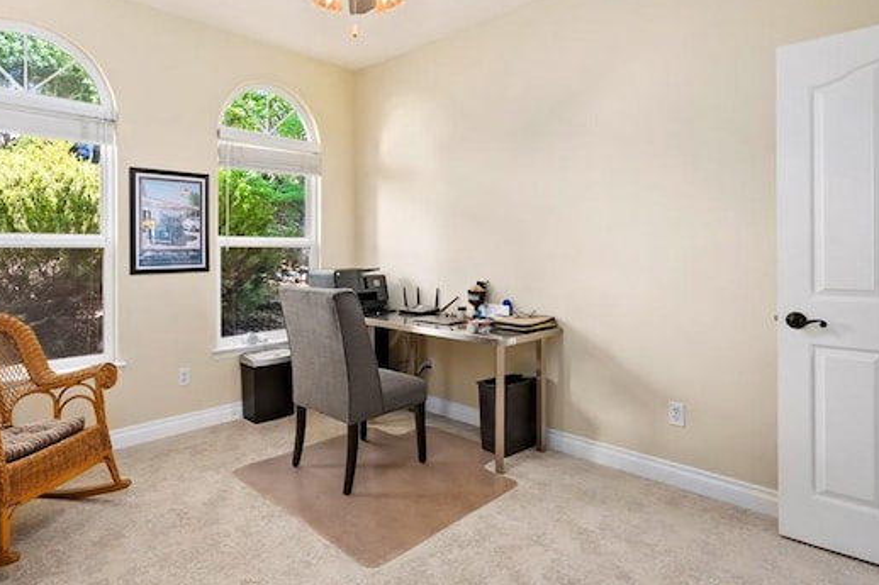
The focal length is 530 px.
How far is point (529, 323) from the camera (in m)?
3.08
